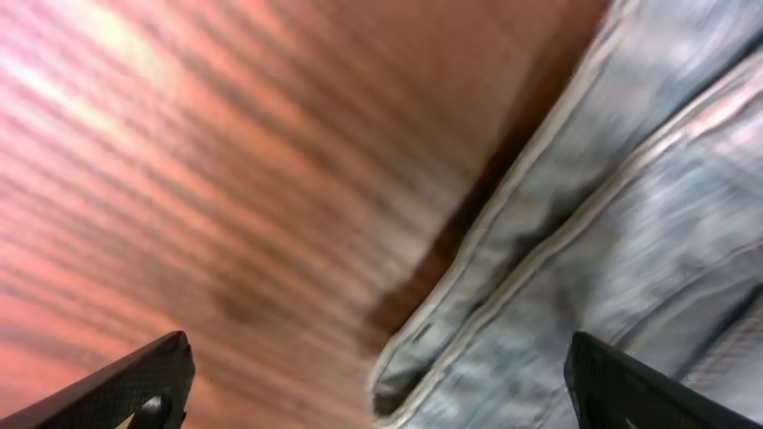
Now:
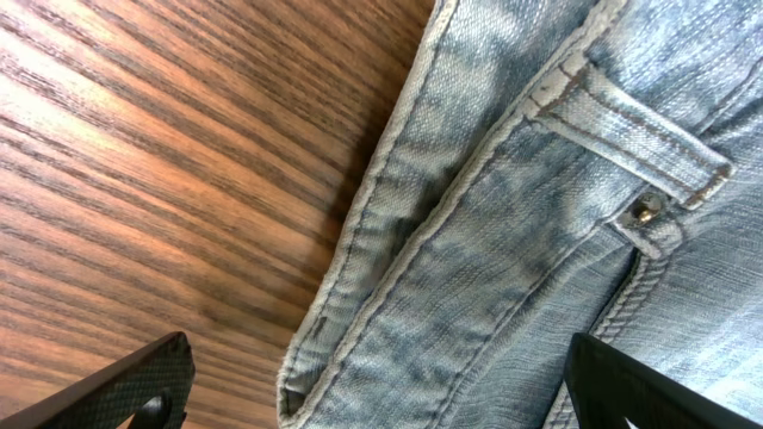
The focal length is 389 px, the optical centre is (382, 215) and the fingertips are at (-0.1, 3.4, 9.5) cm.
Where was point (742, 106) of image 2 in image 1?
out of view
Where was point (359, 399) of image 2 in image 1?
[458, 405]
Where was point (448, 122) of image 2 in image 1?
[597, 139]
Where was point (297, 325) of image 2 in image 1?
[397, 327]
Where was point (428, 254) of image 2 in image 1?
[551, 268]
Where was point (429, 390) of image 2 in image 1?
[526, 404]
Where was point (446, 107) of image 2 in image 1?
[598, 125]
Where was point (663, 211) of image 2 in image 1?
out of view
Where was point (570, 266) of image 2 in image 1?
[692, 292]
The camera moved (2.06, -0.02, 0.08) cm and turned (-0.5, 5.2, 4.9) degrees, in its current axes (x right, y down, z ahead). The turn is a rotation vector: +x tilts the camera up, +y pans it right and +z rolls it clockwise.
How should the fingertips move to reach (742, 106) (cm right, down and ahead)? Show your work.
Same point in image 1: out of view, so can't triangulate
Depth ≈ 8.3 cm
Right of the camera = (x - centre x) * depth / focal length = (742 - 382) * 8.3 / 389 = 7.7 cm
Down from the camera = (y - centre y) * depth / focal length = (106 - 215) * 8.3 / 389 = -2.3 cm
From the fingertips = (right, down, depth) - fingertips = (7.7, -2.3, 8.3) - (-0.1, 3.4, 9.5) = (7.8, -5.7, -1.2) cm
Is that point where the fingertips would close? no
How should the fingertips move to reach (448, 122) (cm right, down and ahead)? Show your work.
Same point in image 1: (597, 139)
Lens distortion: small
With the camera's turn undone = (597, 139) rotated by (0.5, -5.2, -4.9) degrees = (546, 123)
Disparity in x = 546 - 448 = 98 px
Pixels from centre = 546 - 382 = 164 px
Depth = (focal length * move right - pixels from centre * move ahead) / disparity = (389 * 2.06 - 164 * 0.08) / 98 = (801.34 - 13.12) / 98 = 788.22 / 98 = 8.0 cm
Right of the camera = (x - centre x) * depth / focal length = (448 - 382) * 8.0 / 389 = 1.4 cm
Down from the camera = (y - centre y) * depth / focal length = (122 - 215) * 8.0 / 389 = -1.9 cm
From the fingertips = (right, down, depth) - fingertips = (1.4, -1.9, 8.0) - (-0.1, 3.4, 9.5) = (1.5, -5.3, -1.5) cm
Is that point where the fingertips would close? no
